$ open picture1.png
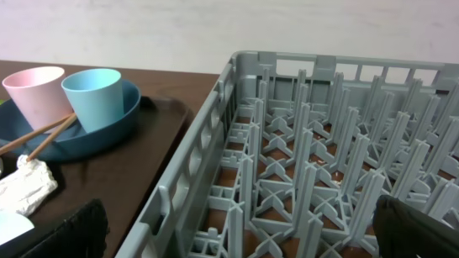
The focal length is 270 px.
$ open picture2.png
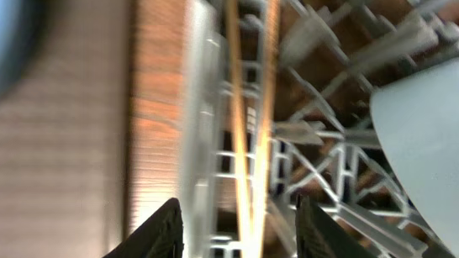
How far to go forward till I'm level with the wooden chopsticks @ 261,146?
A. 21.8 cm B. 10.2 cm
B
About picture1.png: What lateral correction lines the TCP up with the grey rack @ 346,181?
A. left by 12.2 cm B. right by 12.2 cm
B
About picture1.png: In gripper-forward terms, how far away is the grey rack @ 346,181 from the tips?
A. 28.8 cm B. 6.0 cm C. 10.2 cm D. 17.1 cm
D
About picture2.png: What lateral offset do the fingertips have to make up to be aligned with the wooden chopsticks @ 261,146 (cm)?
Right by 2.0 cm.
